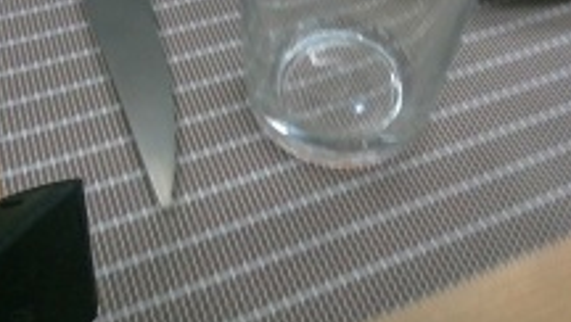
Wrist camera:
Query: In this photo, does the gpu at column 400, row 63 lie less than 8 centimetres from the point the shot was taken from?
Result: I can't see the gpu here.
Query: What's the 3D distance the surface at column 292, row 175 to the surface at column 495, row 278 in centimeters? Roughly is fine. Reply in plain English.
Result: Best guess: 6 centimetres.
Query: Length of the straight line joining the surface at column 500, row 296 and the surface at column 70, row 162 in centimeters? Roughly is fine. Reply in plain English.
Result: It's about 13 centimetres.
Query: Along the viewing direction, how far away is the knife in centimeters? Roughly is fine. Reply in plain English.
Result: Estimated at 19 centimetres.
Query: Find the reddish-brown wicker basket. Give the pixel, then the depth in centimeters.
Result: The camera can't see the reddish-brown wicker basket from here.
